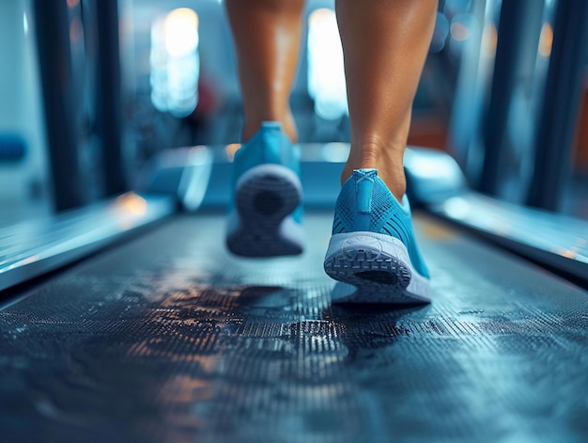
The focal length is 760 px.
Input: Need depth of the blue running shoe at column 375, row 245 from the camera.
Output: 76 centimeters
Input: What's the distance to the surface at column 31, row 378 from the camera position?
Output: 66 centimeters
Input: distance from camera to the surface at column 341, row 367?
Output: 69 centimeters
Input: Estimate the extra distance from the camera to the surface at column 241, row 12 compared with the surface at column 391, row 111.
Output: 18 centimeters
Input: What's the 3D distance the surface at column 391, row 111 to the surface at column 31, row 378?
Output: 45 centimeters
